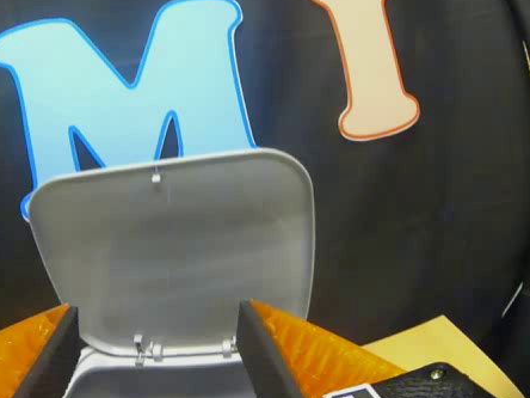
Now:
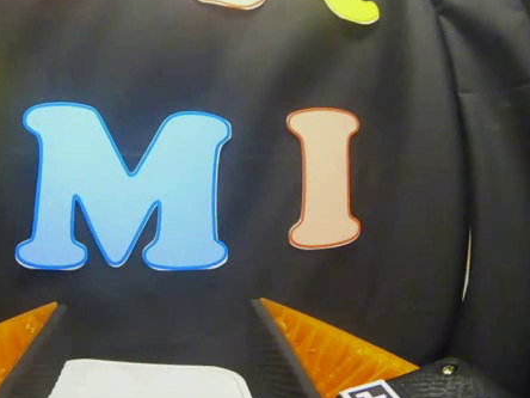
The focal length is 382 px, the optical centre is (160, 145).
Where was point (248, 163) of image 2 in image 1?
[271, 46]
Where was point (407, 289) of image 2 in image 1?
[481, 178]
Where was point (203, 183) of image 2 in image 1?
[222, 78]
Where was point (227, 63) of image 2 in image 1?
out of view
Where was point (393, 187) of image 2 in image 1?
[444, 58]
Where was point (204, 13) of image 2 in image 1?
out of view
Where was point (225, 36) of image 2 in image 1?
out of view
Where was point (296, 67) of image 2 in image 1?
out of view
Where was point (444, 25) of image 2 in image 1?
out of view
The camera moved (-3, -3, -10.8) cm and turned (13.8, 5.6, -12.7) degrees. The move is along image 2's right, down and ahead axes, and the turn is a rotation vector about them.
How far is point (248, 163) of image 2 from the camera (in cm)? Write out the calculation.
Same point in image 1: (271, 46)
Lens distortion: too large to triangulate
Depth ~ 62.4 cm
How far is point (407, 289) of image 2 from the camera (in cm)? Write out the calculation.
Same point in image 1: (481, 178)
Lens distortion: too large to triangulate
Depth ~ 61.3 cm
